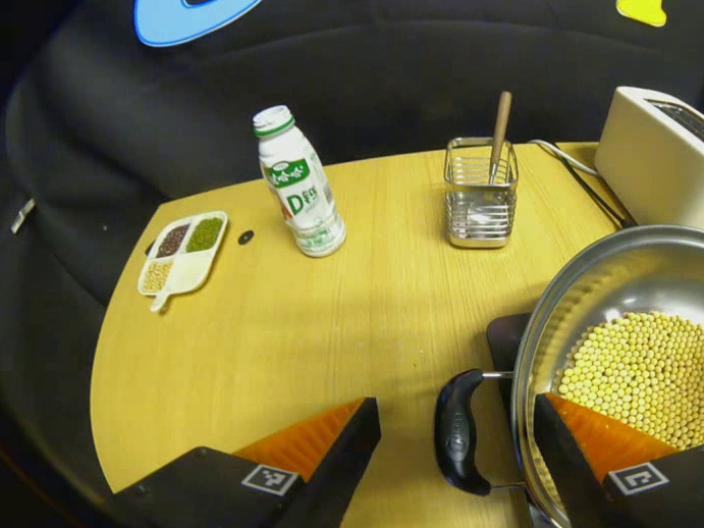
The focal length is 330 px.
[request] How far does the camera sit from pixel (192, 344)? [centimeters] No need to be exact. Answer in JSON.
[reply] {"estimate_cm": 38}
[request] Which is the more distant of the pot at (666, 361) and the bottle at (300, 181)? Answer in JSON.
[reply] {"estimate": "bottle"}
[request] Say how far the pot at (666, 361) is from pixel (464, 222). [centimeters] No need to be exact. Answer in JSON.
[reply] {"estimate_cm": 27}
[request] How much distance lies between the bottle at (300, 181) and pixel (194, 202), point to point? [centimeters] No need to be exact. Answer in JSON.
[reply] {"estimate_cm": 42}
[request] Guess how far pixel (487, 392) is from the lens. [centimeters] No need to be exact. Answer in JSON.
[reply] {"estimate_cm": 24}
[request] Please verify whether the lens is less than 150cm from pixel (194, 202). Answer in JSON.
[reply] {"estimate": true}
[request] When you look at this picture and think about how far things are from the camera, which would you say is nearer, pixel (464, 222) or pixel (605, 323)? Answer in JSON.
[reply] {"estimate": "pixel (605, 323)"}
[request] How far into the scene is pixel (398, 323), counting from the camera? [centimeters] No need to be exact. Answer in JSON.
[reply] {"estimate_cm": 32}
